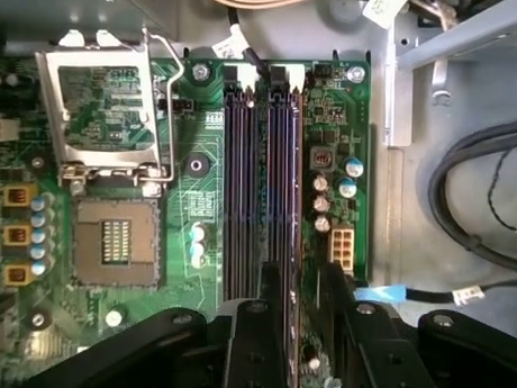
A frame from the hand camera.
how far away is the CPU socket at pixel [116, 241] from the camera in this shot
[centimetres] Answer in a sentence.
The z-distance from the camera to the CPU socket at pixel [116, 241] is 20.7 centimetres.
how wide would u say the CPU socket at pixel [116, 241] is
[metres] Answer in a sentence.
The real width of the CPU socket at pixel [116, 241] is roughly 0.040 metres.
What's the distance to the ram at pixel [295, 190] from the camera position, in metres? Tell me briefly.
The depth of the ram at pixel [295, 190] is 0.195 metres.
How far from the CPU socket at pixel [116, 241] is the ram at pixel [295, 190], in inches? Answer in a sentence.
A string stretched from the ram at pixel [295, 190] to the CPU socket at pixel [116, 241] would measure 3.5 inches.
